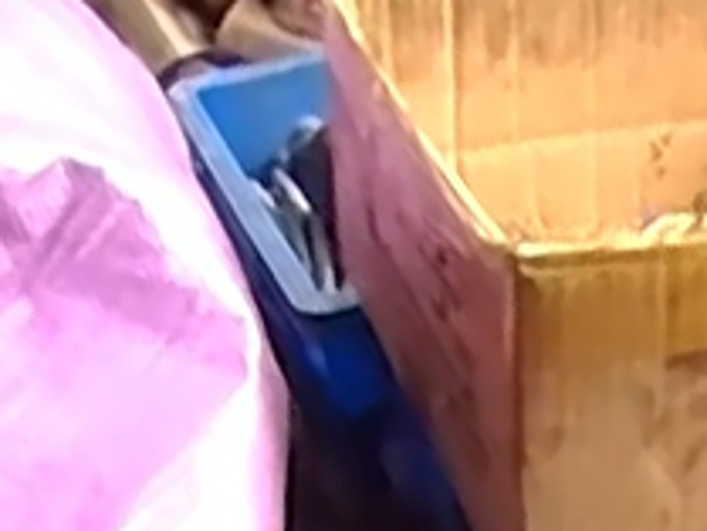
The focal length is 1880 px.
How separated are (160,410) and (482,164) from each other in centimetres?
27.6

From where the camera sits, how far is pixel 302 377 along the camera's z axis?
3.374ft

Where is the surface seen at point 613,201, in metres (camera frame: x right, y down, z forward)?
(0.125, -0.031, 0.898)

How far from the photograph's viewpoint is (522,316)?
60.3cm

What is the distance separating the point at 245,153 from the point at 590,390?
559 millimetres

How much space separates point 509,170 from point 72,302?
0.266m

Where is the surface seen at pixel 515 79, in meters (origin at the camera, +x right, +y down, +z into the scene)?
(0.074, -0.085, 0.860)

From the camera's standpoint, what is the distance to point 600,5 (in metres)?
0.850

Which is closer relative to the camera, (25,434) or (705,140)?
(25,434)

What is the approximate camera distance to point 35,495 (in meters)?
0.625

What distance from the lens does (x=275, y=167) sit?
3.759 ft

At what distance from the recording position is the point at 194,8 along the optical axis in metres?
1.561

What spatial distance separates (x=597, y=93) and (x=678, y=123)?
43 millimetres

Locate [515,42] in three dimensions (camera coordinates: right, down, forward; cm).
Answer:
(7.3, -10.1, 85.1)

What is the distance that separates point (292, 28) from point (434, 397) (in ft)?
2.425

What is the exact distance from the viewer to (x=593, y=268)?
60.0 centimetres

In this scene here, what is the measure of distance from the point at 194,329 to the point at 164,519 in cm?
11.6

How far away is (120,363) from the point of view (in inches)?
26.59

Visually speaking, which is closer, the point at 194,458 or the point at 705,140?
the point at 194,458

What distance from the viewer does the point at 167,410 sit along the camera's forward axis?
2.150ft
